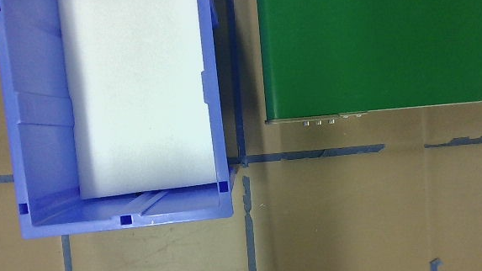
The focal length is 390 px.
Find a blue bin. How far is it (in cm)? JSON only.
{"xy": [52, 209], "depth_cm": 41.0}
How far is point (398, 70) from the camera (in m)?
0.43
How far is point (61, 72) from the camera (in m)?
0.45
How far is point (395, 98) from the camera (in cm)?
42.9
